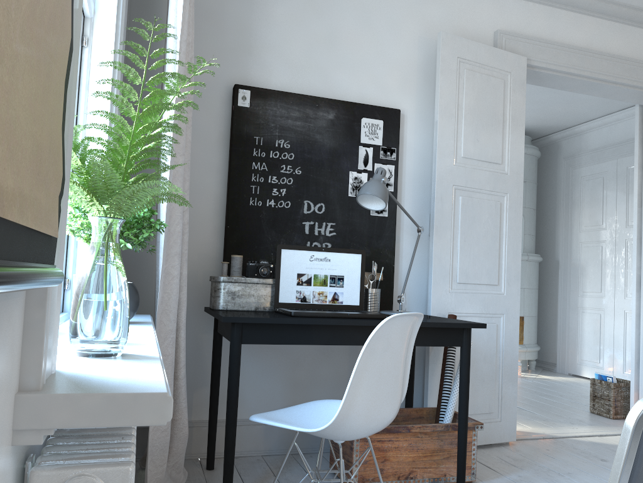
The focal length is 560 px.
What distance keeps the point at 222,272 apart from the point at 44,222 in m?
2.09

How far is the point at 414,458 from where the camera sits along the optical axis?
99.2 inches

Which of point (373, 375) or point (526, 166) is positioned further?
point (526, 166)

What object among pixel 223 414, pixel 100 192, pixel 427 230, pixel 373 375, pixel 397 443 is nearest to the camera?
pixel 100 192

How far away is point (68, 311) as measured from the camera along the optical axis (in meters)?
1.81

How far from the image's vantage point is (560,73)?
11.8 ft

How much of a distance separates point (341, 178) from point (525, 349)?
4136 mm

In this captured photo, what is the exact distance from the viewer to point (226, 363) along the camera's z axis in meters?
2.87

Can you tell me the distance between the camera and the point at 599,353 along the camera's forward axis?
5.86m

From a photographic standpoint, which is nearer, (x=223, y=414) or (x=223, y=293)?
(x=223, y=293)

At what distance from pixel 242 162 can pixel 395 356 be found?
150 centimetres

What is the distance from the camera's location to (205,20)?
9.52 ft

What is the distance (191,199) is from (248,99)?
1.96 ft

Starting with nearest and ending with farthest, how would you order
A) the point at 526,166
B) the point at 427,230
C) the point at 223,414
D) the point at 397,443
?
the point at 397,443 → the point at 223,414 → the point at 427,230 → the point at 526,166

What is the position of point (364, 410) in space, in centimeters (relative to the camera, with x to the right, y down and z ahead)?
(13, 49, 170)

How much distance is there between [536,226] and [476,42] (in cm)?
425

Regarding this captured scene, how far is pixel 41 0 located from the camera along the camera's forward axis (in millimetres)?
495

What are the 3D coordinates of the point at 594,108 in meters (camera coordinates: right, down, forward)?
(2.80, -1.47, 5.70)

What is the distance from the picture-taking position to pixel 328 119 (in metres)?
3.03

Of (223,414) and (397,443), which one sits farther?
(223,414)

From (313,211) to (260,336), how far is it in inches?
38.5

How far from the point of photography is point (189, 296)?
2.83m

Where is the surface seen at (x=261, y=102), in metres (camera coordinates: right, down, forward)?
(-0.31, -0.78, 2.92)
